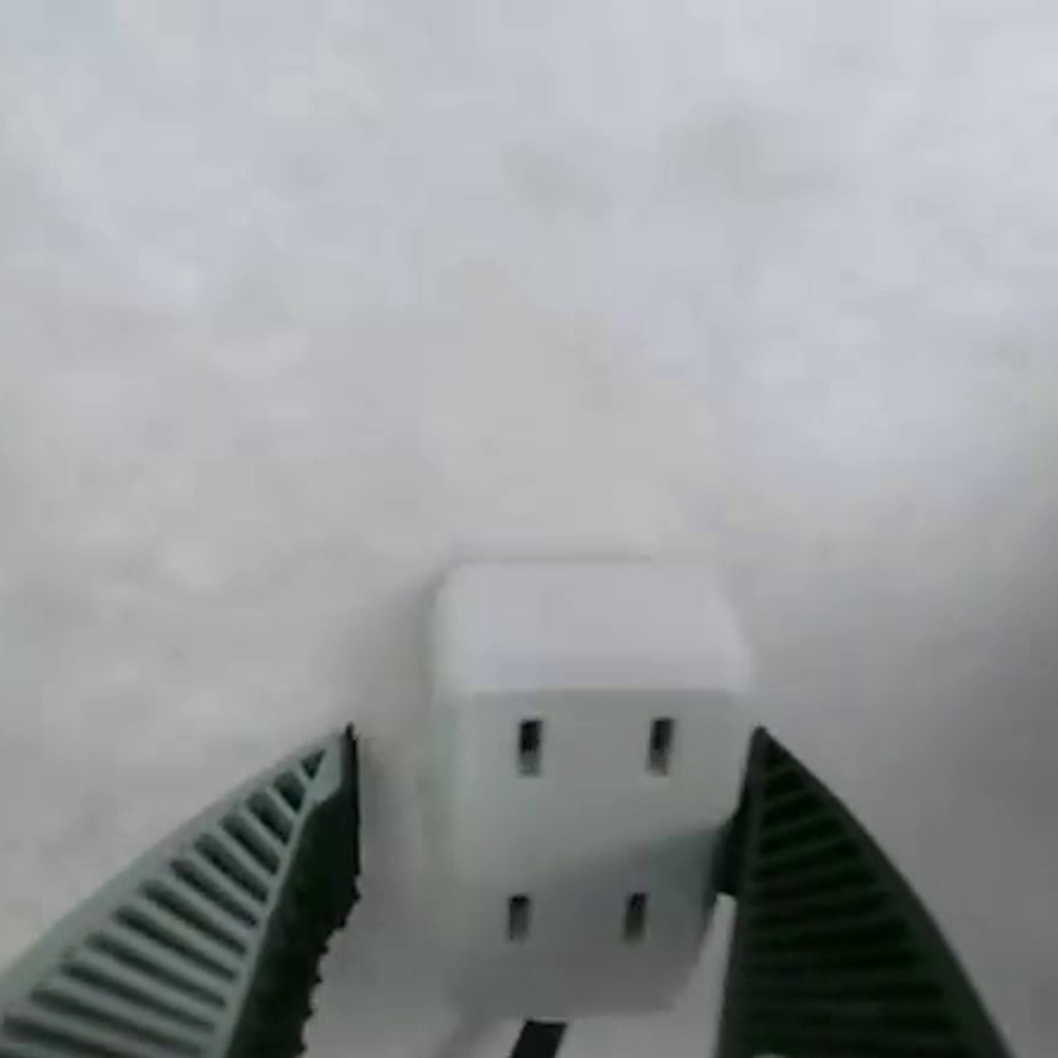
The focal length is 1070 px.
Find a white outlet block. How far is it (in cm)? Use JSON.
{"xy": [587, 644], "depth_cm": 9.5}
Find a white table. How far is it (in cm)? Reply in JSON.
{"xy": [141, 357], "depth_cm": 9.8}
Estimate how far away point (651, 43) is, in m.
0.087
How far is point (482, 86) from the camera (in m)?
0.088
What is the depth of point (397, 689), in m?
0.117
